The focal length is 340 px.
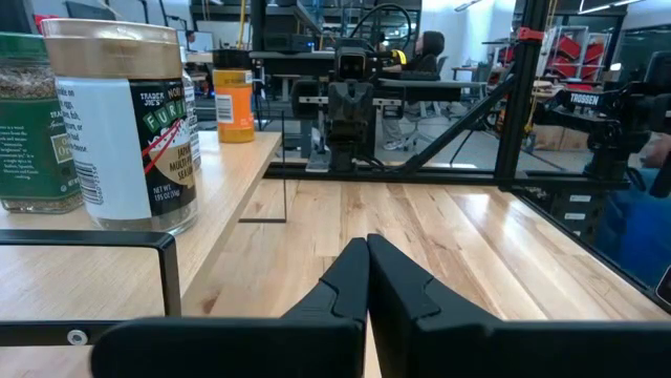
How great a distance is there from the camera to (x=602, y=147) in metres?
0.777

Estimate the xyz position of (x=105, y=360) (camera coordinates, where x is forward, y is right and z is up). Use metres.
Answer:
(0.036, -0.025, -0.018)

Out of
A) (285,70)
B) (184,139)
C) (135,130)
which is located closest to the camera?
(135,130)

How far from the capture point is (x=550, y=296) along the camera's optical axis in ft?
1.257

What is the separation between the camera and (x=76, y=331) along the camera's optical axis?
0.128 meters

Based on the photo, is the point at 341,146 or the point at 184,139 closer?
the point at 184,139

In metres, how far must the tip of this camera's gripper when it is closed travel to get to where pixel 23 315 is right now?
0.139

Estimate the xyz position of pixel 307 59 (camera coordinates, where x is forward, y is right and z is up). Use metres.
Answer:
(1.171, -0.105, 0.459)

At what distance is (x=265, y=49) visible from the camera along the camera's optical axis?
47.35 inches

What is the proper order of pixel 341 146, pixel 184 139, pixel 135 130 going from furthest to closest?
pixel 341 146
pixel 184 139
pixel 135 130

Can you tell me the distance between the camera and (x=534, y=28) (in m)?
0.653

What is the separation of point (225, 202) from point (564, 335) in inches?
9.04

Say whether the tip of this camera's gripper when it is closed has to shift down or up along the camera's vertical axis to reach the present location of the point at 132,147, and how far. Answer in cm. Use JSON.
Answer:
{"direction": "up", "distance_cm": 4.3}

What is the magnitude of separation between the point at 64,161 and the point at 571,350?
0.908 feet

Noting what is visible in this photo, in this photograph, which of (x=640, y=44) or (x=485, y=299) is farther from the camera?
(x=640, y=44)

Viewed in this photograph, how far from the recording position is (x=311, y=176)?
2.479 feet

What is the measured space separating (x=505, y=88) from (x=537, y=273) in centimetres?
43.6

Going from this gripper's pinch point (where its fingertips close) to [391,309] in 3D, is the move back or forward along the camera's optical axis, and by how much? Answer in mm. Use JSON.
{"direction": "back", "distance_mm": 36}

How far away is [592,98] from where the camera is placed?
0.812 meters

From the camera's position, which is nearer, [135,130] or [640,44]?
[135,130]

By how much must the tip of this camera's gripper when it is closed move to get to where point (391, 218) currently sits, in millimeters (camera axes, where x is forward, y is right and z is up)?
(448, 77, -24)

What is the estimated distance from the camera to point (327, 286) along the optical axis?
71 millimetres

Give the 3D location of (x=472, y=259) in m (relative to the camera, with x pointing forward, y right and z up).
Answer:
(0.449, 0.177, -0.089)

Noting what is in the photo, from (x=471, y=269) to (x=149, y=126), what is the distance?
0.391 metres

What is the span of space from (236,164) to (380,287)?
266 mm

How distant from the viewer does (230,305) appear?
354mm

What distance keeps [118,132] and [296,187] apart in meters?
0.506
